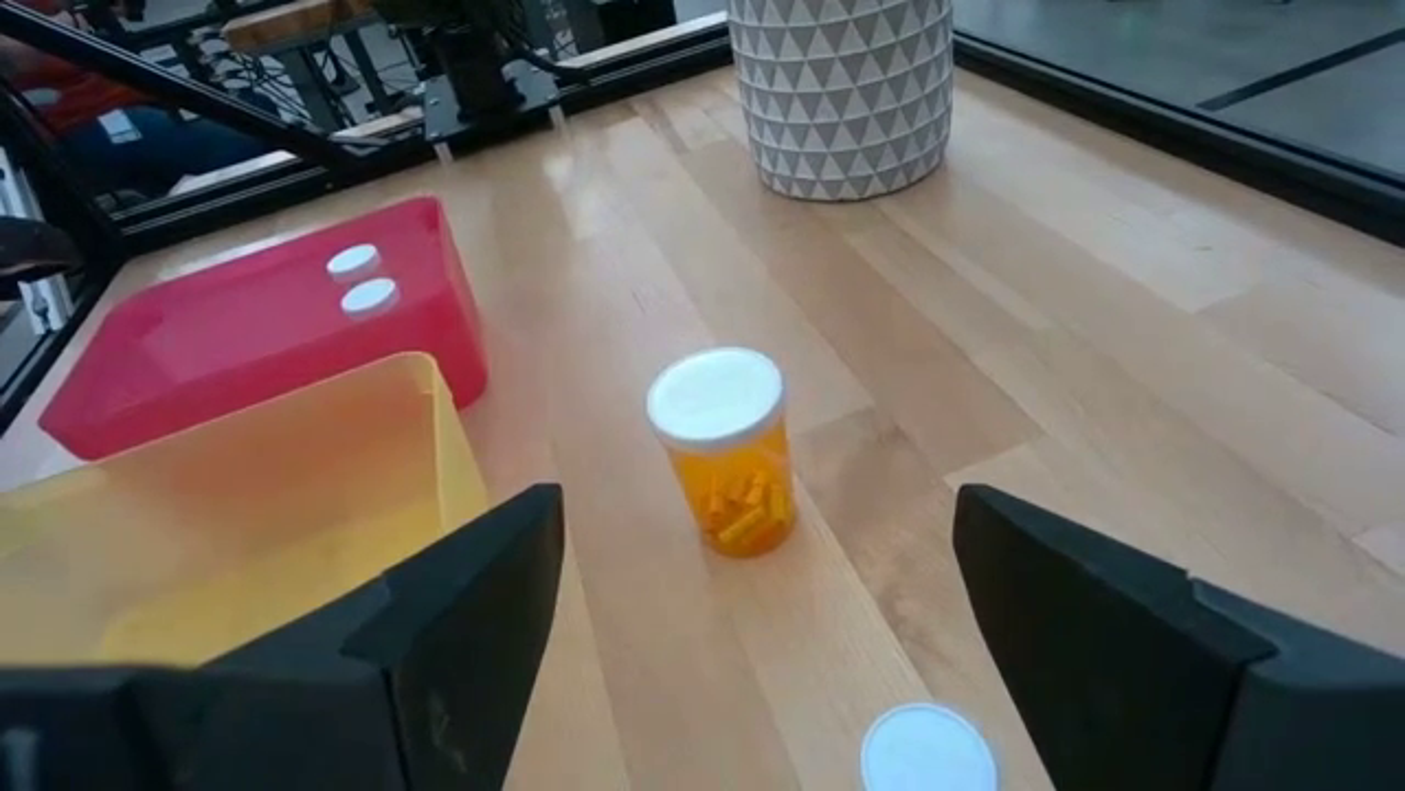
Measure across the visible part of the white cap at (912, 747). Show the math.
Real size: about 2.4 cm
Endpoints: (863, 747), (988, 747)
Apparent size = 988 - 863 = 125 px
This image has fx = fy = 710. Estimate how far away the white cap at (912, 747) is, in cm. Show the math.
Depth = focal length * real size / apparent size = 710 * 2.4 / 125 = 13.6 cm
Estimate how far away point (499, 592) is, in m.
0.078
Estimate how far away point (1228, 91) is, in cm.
247.5
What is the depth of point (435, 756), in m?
0.065
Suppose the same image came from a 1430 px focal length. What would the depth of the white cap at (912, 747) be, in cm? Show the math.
Depth = focal length * real size / apparent size = 1430 * 2.4 / 125 = 27.5 cm
